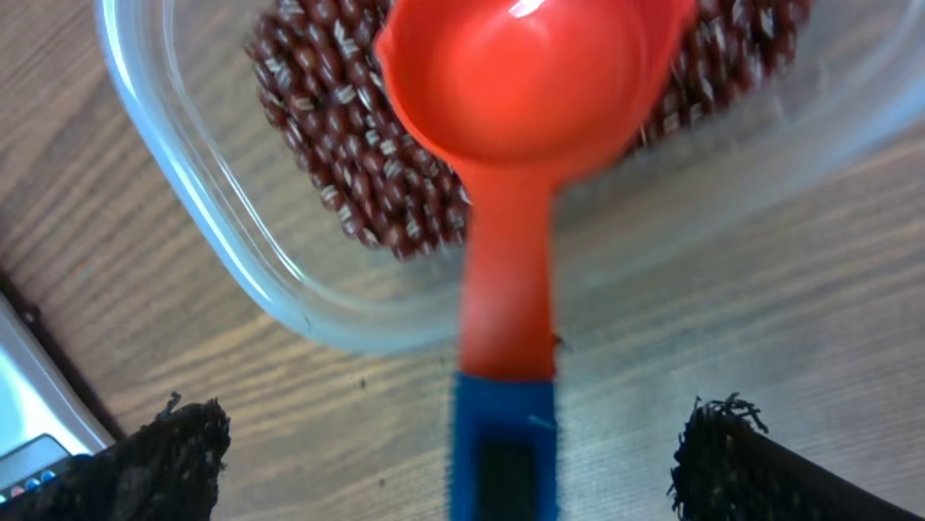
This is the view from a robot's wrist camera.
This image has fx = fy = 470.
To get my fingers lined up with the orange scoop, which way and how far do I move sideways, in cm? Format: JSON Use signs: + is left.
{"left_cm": -1.7}
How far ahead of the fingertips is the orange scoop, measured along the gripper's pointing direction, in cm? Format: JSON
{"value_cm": 5.6}
